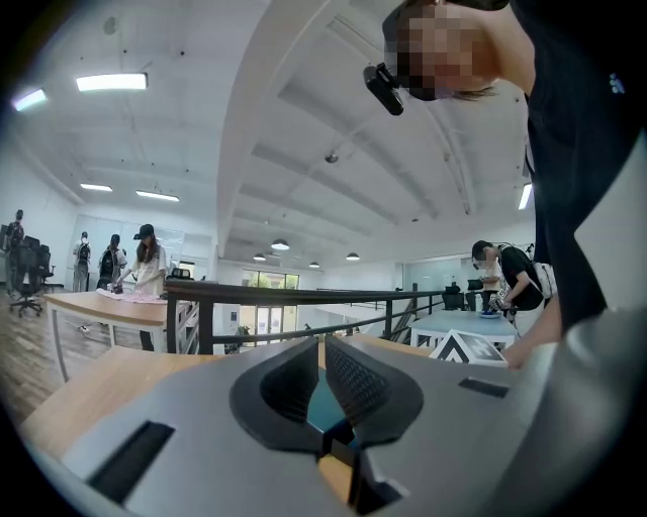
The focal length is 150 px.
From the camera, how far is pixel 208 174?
127.31 inches

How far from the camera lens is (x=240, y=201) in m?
4.460

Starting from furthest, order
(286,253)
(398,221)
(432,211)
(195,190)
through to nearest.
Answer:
1. (286,253)
2. (398,221)
3. (432,211)
4. (195,190)

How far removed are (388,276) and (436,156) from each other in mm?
4821

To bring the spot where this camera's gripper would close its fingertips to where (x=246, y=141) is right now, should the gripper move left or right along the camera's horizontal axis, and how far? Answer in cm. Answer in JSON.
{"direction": "left", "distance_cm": 69.6}

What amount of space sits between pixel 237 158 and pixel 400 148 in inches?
118.89

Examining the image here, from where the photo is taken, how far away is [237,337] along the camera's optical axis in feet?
1.995

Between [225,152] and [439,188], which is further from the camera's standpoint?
[439,188]

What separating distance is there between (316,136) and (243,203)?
335.4cm

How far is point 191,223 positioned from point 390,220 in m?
7.543

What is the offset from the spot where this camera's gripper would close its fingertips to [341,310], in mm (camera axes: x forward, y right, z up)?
(7167, 858, -2469)

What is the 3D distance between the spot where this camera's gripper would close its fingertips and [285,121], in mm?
3310

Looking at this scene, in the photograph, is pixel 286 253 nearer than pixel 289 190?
No

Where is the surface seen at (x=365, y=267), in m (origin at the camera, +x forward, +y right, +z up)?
(6.822, 1.909, -0.350)

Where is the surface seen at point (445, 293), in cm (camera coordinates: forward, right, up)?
(264.6, 252.3, -70.5)

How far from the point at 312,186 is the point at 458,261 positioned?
6104mm

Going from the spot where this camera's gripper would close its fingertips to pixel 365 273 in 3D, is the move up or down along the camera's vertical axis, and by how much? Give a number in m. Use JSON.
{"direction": "down", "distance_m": 0.568}

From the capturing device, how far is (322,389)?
0.272 m

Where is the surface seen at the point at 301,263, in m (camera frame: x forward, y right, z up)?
(7.015, -1.010, -0.168)

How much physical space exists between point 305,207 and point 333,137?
9.103 ft

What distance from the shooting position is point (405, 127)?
6.604 ft

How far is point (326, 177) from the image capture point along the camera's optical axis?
3732 millimetres

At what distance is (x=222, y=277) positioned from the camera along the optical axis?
603.0 centimetres

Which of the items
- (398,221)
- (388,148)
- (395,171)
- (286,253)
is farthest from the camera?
(286,253)

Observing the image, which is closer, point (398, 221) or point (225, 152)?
point (225, 152)

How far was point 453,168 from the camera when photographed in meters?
2.402

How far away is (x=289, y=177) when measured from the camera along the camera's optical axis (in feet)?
12.121
